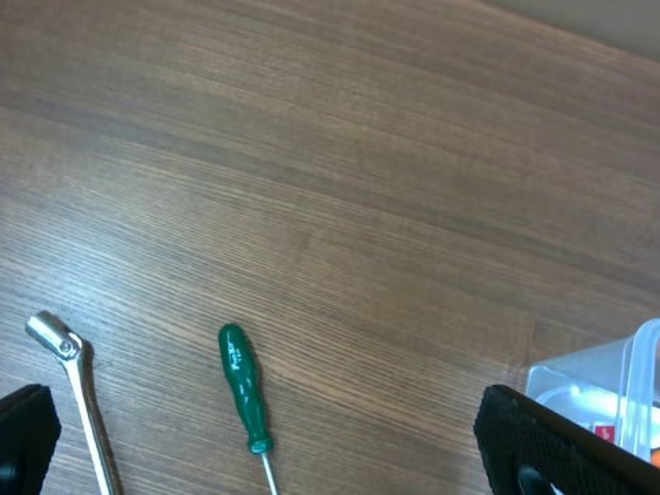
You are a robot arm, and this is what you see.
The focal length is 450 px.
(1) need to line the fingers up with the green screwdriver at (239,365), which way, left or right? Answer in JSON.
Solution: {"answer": "left"}
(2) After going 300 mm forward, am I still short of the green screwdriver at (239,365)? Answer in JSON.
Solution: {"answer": false}
